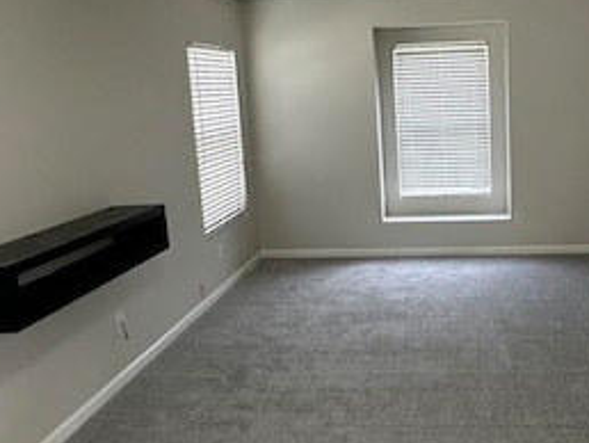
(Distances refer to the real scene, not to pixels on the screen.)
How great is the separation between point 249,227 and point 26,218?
2838 millimetres

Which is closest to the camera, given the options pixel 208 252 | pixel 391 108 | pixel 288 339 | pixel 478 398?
pixel 478 398

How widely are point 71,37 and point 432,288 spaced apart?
9.64 ft

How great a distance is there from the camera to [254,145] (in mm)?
5650

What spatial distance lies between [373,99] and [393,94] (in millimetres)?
333

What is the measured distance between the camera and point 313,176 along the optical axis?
220 inches

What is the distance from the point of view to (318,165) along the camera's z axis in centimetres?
556

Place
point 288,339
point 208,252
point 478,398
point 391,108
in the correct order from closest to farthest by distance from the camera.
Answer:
point 478,398 < point 288,339 < point 208,252 < point 391,108

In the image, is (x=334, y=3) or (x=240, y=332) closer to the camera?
(x=240, y=332)

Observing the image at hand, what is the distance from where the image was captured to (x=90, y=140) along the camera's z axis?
3.28 meters

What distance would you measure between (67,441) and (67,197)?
110 cm

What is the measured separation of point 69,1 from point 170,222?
1.48 meters

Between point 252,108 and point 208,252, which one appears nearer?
point 208,252

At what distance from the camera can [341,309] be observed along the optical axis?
14.3 feet

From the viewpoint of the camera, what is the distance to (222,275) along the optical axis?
4957 mm

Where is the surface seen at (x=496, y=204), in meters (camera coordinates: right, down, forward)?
(1.89, -0.17, 5.47)

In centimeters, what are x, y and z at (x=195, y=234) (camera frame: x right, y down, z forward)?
(-64, 6, 448)

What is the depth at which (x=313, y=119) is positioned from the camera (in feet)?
17.9

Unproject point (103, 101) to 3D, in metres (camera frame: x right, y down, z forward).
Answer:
(-0.95, -0.64, 3.38)

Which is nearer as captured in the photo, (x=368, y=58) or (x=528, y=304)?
(x=528, y=304)

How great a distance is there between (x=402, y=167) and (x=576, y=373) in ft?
9.52

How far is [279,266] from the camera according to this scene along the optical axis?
5600mm

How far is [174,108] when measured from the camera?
4143 mm
